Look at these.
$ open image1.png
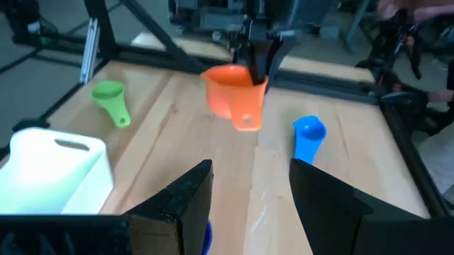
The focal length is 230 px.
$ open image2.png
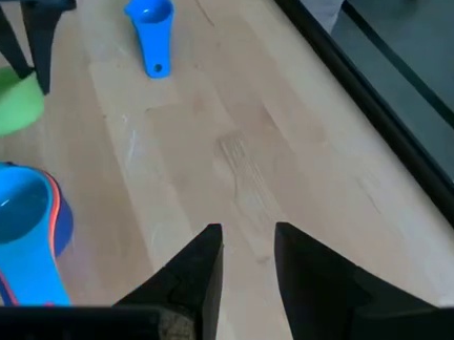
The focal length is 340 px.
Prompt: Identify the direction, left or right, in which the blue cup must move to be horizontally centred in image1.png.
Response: left

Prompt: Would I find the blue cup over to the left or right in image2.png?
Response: left

